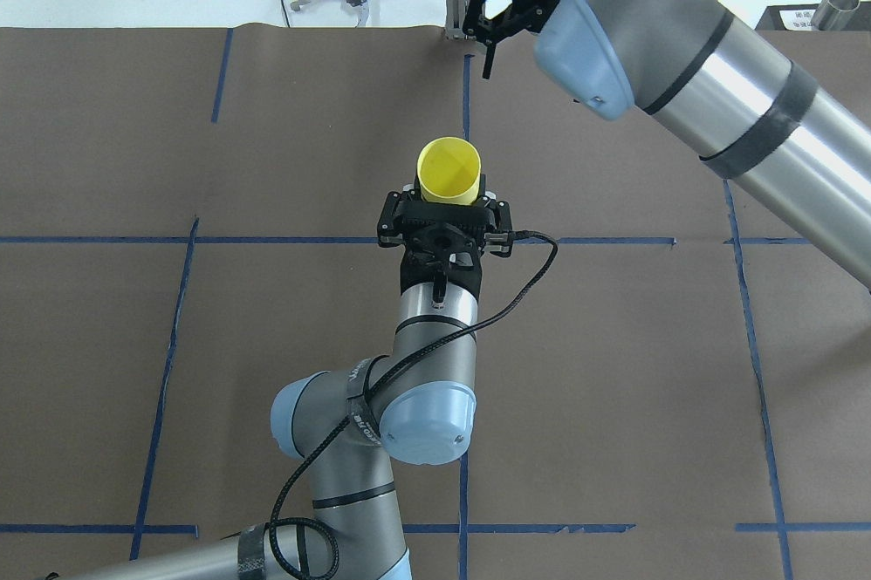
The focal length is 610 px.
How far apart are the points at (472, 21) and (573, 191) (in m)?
0.423
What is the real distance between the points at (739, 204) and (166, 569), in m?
0.862
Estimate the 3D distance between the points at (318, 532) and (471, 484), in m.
0.284
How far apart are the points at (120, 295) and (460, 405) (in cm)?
61.9
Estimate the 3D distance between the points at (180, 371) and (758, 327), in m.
0.796
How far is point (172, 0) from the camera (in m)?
1.203
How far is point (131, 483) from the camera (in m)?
0.768
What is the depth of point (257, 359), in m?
0.828
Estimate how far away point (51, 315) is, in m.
0.851
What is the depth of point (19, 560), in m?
0.737
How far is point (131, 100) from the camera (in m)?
0.983
